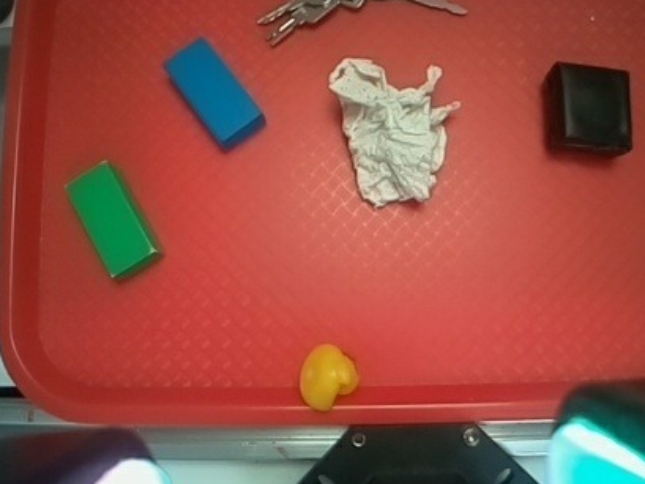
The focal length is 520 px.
Between the small black box at <589, 109> and the small yellow rubber duck, the tinier object in reality is the small yellow rubber duck.
the way the small black box at <589, 109> has to move sideways to be horizontally centred in the shot: left.
In this shot, the vertical image direction of the green rectangular block at <111, 221> with respect to the blue rectangular block at <216, 93> is down.
from the camera's view, the small yellow rubber duck is, relative to the blue rectangular block at <216, 93>, on the right.
Since the green rectangular block at <111, 221> won't move, the textured red plastic tray at <360, 317> must go to the left in the image to meet it.
